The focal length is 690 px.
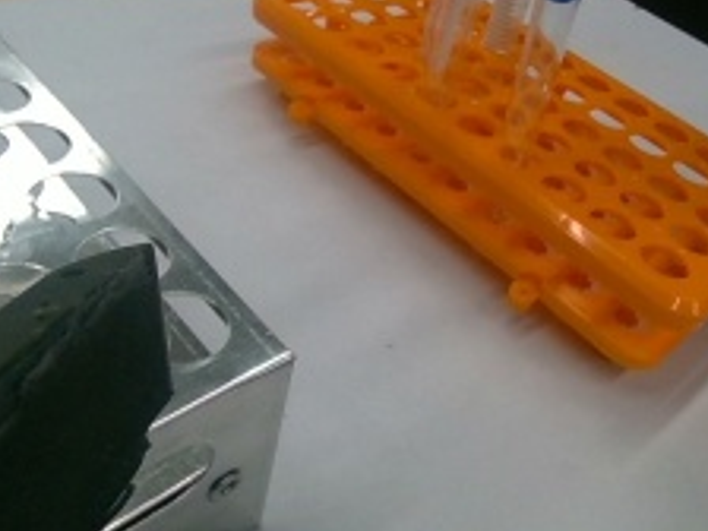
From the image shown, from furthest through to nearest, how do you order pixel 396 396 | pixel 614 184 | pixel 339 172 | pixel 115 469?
pixel 339 172 → pixel 614 184 → pixel 396 396 → pixel 115 469

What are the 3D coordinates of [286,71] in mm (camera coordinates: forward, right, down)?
(331, -32, -93)

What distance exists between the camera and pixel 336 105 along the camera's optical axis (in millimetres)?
316

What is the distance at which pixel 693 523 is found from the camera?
0.211 m

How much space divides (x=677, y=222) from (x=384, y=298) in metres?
0.114

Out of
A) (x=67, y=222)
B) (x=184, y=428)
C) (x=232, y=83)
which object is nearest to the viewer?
(x=184, y=428)

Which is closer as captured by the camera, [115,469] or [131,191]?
[115,469]

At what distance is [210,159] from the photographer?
0.306m

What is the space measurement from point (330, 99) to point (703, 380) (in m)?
0.201

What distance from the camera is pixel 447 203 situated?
27.7 cm

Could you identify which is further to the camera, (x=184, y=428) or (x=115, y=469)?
(x=184, y=428)

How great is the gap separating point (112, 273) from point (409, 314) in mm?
185

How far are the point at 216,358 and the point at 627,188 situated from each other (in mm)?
183

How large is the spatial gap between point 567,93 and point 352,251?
0.131 meters

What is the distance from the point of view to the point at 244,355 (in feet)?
0.466

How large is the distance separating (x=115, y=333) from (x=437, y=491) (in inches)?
5.97

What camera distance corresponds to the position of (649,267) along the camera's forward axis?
0.727ft

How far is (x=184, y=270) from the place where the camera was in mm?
156

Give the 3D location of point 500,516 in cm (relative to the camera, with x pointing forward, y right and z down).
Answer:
(20.4, 4.4, 7.6)

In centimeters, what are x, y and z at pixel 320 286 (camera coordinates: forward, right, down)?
(26.2, -1.2, 0.8)

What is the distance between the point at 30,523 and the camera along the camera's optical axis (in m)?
0.065

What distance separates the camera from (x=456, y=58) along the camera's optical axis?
261 millimetres

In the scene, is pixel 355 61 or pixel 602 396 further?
pixel 355 61
